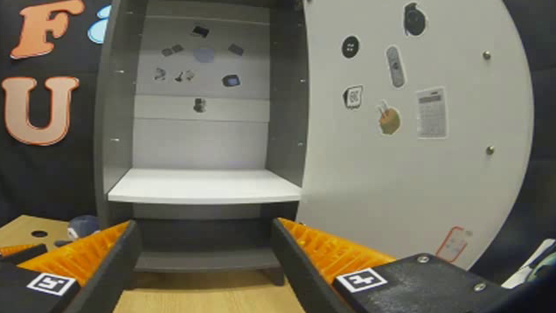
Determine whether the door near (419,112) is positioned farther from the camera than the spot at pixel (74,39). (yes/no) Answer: no
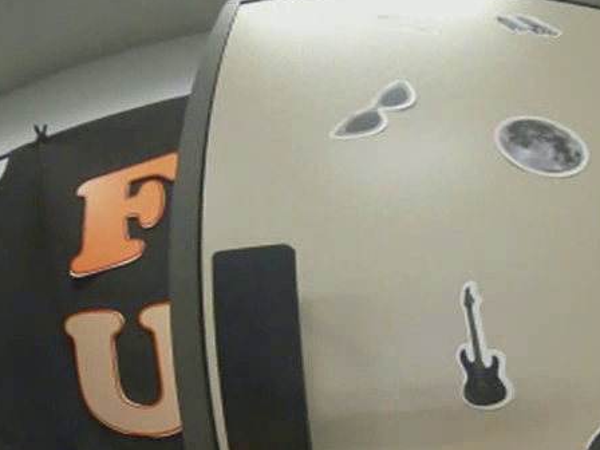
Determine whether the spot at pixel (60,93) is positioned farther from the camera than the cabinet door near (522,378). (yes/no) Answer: yes
